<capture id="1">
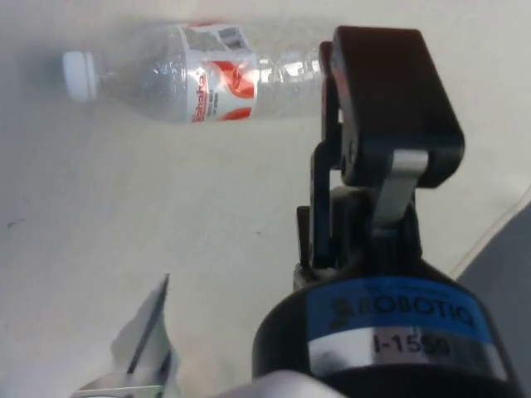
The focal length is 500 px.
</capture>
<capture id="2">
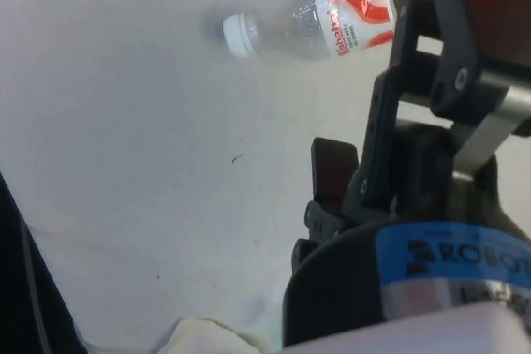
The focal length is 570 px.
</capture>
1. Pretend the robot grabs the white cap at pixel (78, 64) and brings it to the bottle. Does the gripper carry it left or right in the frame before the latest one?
right
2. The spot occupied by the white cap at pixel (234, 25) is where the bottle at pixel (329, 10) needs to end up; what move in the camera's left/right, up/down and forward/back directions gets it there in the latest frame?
6.8 centimeters to the left, 0.3 centimeters down, 3.3 centimeters forward
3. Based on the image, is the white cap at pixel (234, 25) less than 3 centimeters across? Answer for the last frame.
yes
